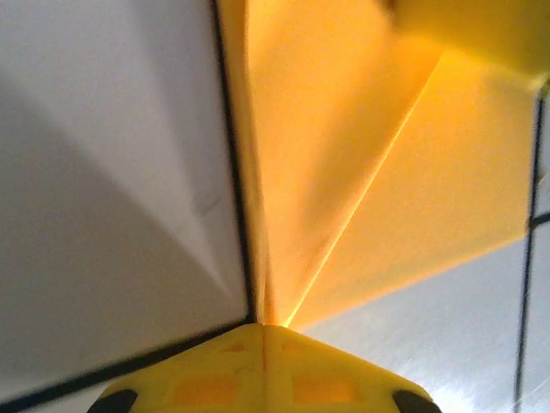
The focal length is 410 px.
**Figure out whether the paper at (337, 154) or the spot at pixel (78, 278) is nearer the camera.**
The spot at pixel (78, 278)

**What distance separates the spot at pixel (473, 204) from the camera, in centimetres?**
12.1 cm

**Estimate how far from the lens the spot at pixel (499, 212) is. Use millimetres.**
127 mm

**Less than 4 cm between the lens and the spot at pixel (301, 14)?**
No

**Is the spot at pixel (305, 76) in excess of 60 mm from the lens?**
Yes

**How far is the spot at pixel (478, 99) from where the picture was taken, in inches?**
4.4 in

